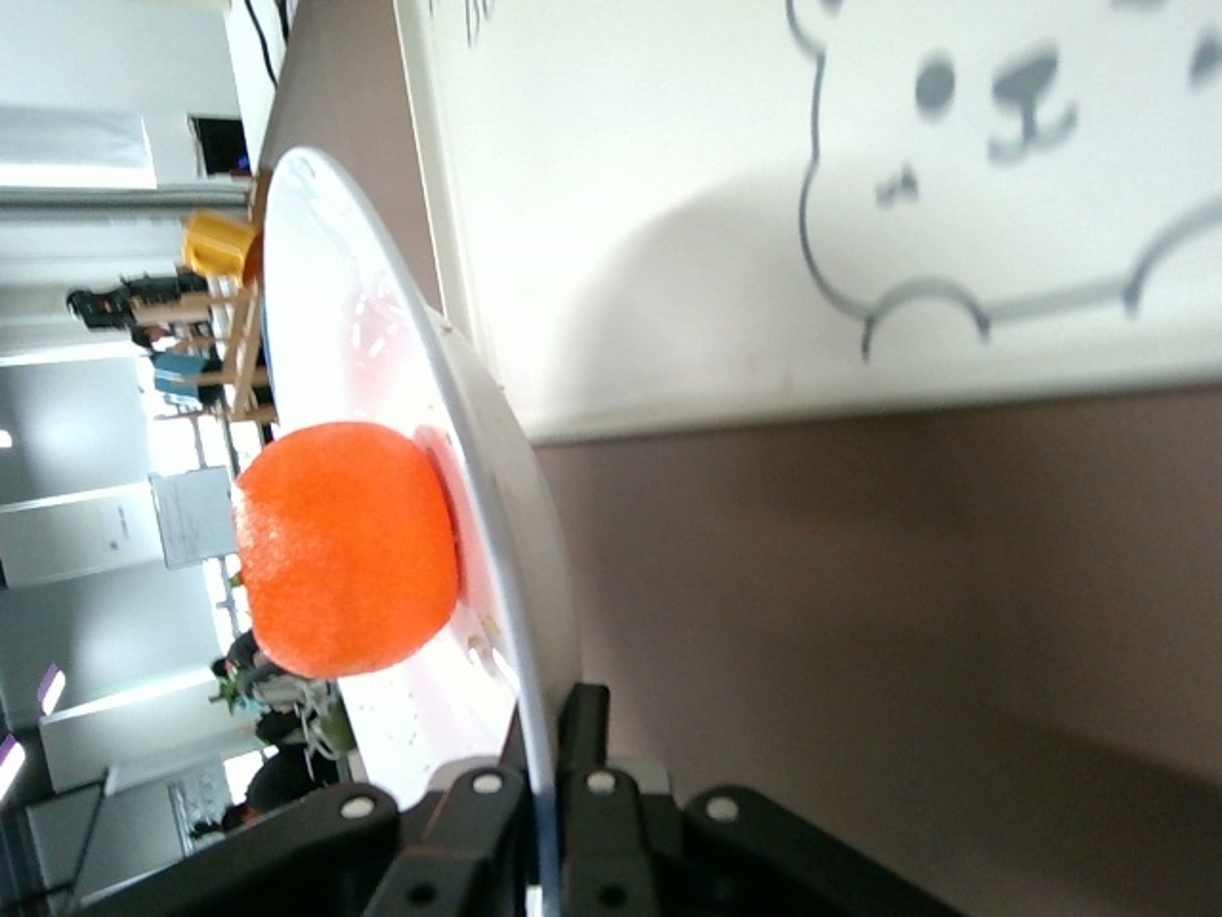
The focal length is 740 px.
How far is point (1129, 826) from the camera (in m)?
0.134
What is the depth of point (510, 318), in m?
0.337
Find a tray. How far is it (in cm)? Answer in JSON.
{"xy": [764, 172], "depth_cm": 18.4}
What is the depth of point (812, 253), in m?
0.174
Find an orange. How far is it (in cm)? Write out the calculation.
Pixel: (348, 549)
Edge pixels: (334, 424), (362, 672)
Span in pixels = √((362 − 334)² + (672 − 424)²) = 250 px
Actual span ≈ 6.3 cm
Depth = focal length × actual span / span in pixels = 740 × 6.3 / 250 = 18.6 cm
